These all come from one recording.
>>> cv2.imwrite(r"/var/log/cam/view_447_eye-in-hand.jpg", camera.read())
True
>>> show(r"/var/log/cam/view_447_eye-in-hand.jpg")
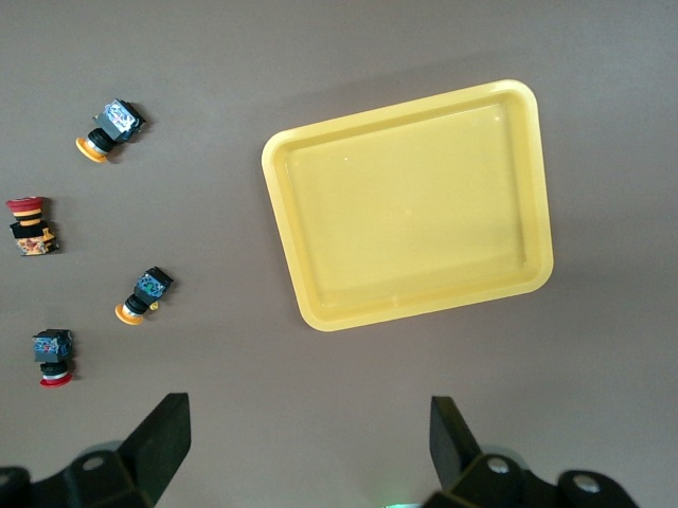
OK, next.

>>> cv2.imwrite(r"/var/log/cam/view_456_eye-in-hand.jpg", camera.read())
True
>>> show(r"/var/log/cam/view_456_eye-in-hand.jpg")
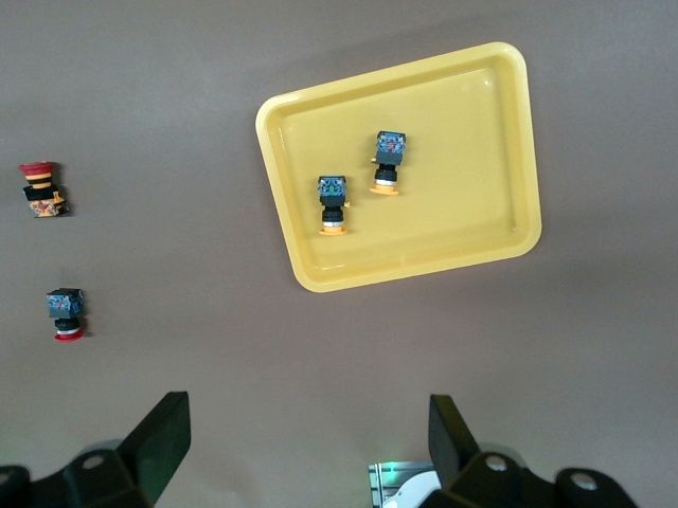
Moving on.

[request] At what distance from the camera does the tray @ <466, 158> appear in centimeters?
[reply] Around 53.6 cm.
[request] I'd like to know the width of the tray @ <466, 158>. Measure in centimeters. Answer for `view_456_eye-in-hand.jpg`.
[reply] 33.6 cm
